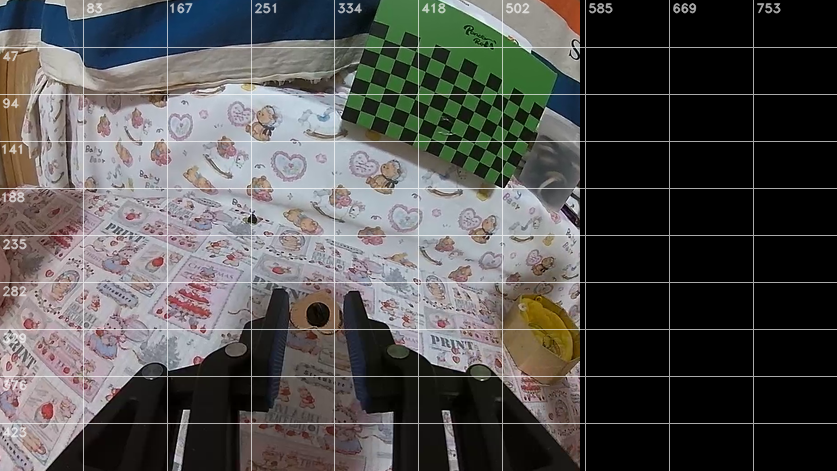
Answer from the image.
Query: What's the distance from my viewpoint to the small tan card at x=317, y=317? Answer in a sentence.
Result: That's 12.9 cm.
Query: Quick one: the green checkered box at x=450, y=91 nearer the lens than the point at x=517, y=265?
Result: yes
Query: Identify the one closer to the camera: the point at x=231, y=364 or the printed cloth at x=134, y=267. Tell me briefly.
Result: Closer: the point at x=231, y=364
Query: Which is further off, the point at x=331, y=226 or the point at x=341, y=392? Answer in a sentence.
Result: The point at x=331, y=226 sits farther back.
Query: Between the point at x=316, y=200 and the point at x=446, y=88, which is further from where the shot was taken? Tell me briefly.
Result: The point at x=316, y=200.
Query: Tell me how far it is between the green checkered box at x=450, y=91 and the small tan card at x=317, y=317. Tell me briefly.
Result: About 20.0 cm.
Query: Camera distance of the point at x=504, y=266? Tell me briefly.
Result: 27.3 cm from the camera.
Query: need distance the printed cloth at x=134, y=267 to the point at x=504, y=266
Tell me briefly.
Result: 41.3 cm or so.
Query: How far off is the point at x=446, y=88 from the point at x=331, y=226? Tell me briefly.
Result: Close to 18.8 cm.
